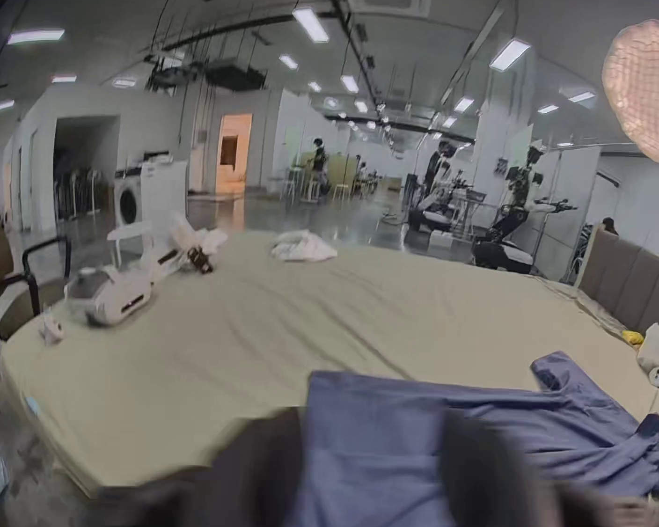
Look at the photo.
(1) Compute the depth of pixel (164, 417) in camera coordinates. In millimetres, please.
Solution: 294
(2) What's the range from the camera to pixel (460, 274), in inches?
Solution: 37.1
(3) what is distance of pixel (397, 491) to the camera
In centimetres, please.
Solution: 21.5
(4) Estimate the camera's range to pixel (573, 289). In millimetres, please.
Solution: 929
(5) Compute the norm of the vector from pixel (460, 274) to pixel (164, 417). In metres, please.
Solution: 1.008
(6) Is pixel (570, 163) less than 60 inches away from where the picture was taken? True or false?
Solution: false
